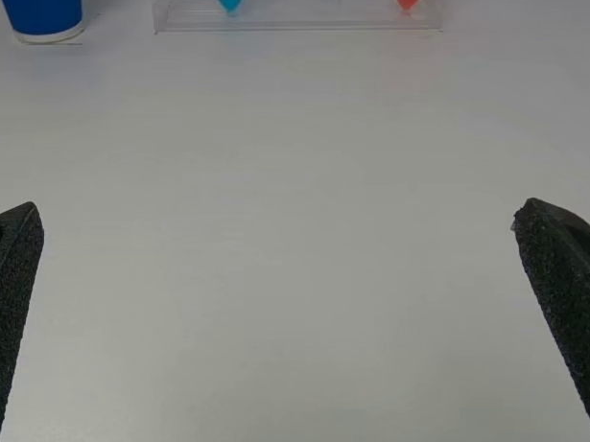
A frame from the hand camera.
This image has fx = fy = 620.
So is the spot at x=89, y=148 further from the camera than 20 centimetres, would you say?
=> yes
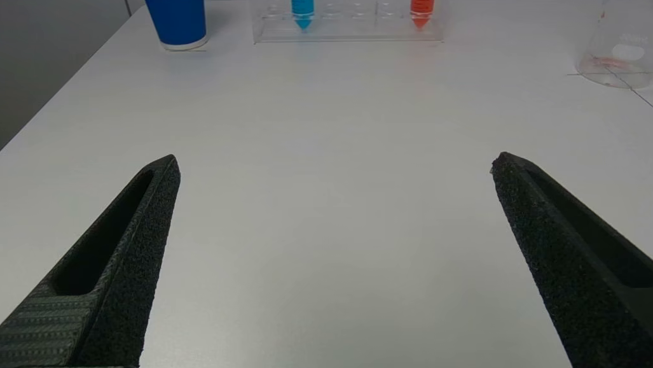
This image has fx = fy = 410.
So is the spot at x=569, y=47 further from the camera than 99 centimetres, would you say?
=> no
